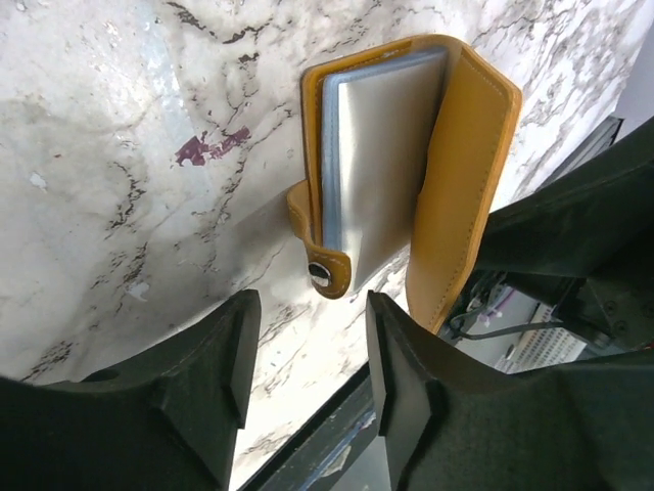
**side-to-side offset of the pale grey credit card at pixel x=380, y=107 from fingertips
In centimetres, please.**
2.5cm right, roughly.

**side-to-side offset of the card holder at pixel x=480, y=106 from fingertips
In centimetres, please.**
5.6cm right, roughly.

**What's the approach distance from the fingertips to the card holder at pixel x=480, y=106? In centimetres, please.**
Something like 3.8cm.

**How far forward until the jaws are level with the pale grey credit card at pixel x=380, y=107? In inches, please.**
Approx. 2.0in.

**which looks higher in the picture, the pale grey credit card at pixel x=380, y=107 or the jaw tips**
In the picture, the pale grey credit card at pixel x=380, y=107 appears higher than the jaw tips.

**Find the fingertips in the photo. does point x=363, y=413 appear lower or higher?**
In the photo, point x=363, y=413 appears lower than the fingertips.

